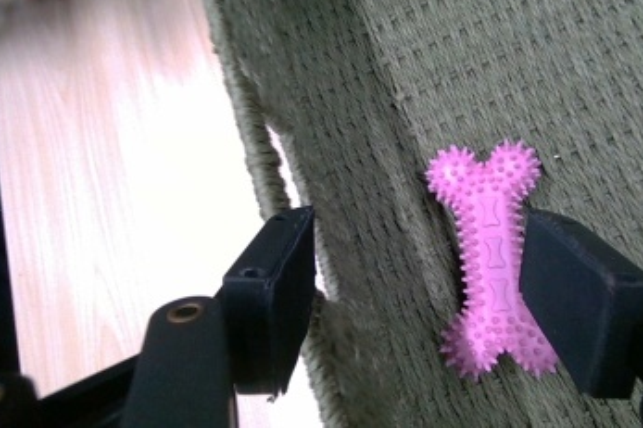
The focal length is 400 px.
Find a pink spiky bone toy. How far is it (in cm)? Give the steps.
Pixel: (482, 189)
Endpoints: (482, 161), (499, 355)
Span in the image = √((499 - 482)² + (355 - 161)²) = 195 px
Physical span ≈ 9.5 cm
Distance = focal length · physical span / span in the image = 400 · 9.5 / 195 = 19.5 cm
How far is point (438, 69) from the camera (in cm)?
25.5
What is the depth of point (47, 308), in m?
0.28
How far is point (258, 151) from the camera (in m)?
0.14
